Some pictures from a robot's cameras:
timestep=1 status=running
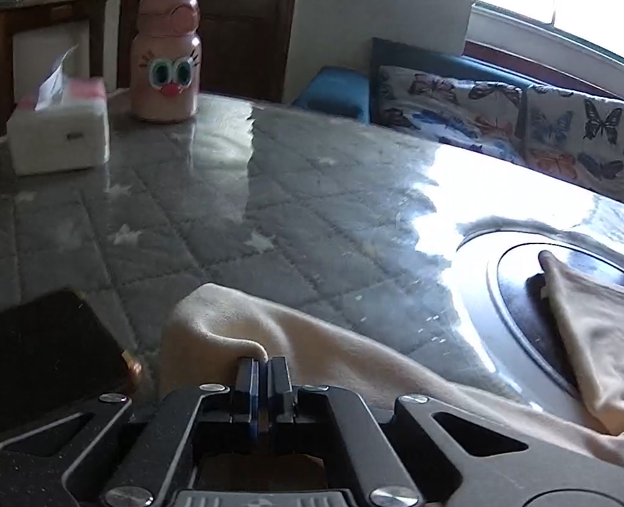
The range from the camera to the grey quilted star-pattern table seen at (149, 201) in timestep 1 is 0.33 m.
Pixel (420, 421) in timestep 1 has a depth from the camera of 0.09 m.
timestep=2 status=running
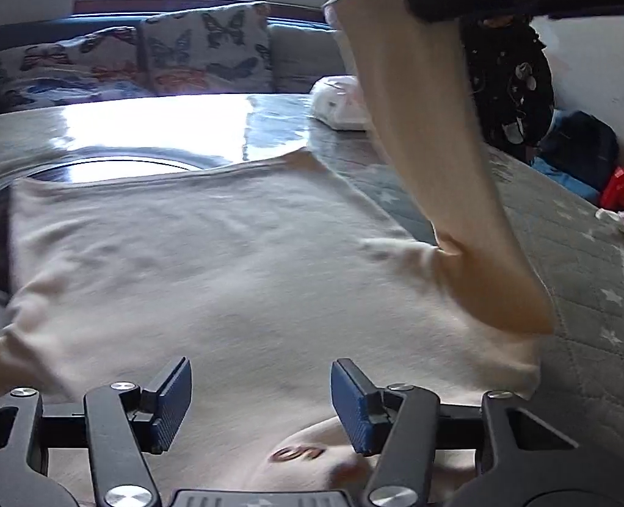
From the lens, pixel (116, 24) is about 1.64 m away.
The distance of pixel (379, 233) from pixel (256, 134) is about 0.25 m.
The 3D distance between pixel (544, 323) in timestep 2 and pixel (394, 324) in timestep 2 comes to 0.10 m.
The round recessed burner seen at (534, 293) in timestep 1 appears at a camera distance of 0.32 m.
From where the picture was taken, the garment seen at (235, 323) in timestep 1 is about 0.17 m away.
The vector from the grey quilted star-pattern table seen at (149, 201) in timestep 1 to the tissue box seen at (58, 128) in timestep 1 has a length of 0.11 m.
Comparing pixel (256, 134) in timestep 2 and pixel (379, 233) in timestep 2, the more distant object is pixel (256, 134) in timestep 2.
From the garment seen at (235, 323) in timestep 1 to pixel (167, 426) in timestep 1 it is 0.09 m.
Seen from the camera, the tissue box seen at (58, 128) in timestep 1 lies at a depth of 0.33 m.
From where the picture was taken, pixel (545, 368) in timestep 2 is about 0.25 m away.
